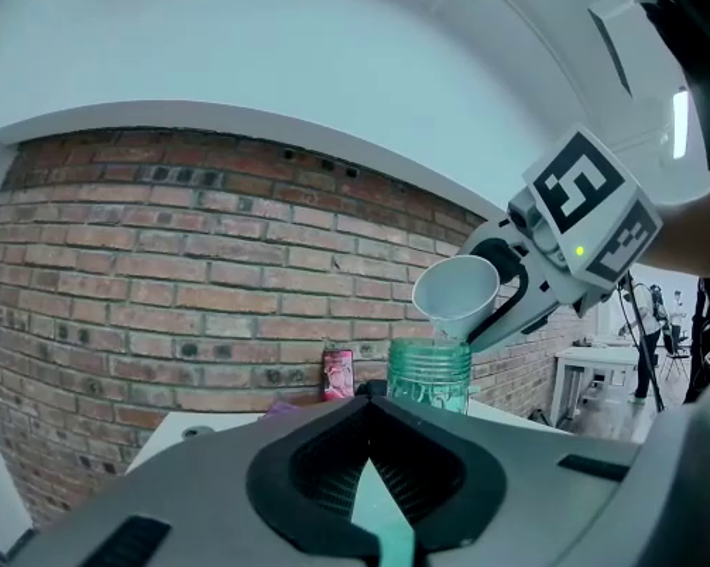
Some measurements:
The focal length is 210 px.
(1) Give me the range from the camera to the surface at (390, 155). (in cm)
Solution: It's roughly 52.6 centimeters from the lens.
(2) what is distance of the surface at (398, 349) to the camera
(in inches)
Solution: Somewhere near 5.8 inches.
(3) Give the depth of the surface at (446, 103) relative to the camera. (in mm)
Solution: 668 millimeters, roughly.
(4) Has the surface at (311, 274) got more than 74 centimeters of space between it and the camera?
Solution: no
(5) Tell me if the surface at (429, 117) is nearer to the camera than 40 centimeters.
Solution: no
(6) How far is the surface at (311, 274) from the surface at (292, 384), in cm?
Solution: Just about 28.1 centimeters.
